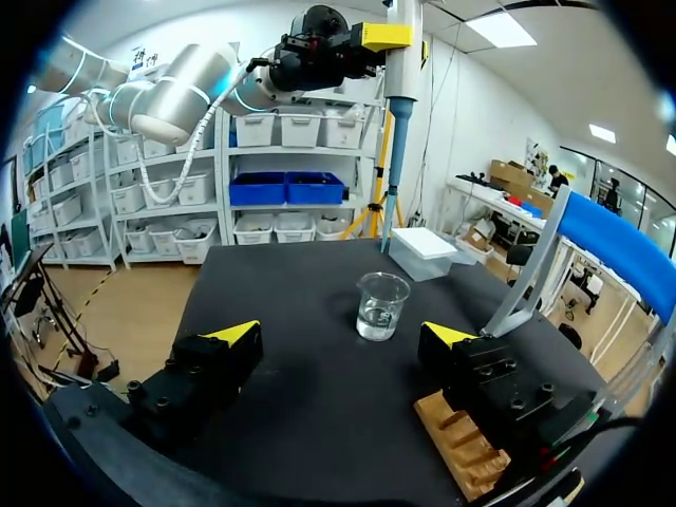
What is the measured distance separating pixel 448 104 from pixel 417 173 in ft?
3.365

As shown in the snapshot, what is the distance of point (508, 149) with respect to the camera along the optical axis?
2.591 metres

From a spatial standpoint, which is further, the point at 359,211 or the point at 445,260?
the point at 359,211

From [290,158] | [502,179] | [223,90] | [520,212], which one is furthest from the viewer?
[502,179]

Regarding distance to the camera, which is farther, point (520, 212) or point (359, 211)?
point (359, 211)

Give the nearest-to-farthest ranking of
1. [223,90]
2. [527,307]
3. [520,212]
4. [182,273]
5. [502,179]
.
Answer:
[223,90]
[527,307]
[520,212]
[182,273]
[502,179]

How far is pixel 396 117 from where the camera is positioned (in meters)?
0.163

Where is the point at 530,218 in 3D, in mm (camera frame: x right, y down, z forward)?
(1508, -228, 1303)

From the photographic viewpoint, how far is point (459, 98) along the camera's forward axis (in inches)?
81.17

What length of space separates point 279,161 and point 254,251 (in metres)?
1.714

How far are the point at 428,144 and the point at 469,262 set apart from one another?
7.380ft

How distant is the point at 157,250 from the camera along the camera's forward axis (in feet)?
4.721

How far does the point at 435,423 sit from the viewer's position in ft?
0.551

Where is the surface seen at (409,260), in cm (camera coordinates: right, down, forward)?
(14.0, 2.9, 45.5)

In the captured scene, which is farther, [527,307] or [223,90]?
[527,307]

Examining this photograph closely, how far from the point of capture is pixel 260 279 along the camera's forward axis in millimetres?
402

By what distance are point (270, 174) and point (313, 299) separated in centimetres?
179.7

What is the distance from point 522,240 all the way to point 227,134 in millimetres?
3592

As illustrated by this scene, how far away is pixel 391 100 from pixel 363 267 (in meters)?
0.357

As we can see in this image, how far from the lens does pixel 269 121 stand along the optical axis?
1.269 m

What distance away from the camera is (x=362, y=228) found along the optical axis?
204.9 cm

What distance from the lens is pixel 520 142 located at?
2.588 metres

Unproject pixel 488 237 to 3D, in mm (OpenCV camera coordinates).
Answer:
(1880, -123, 2432)
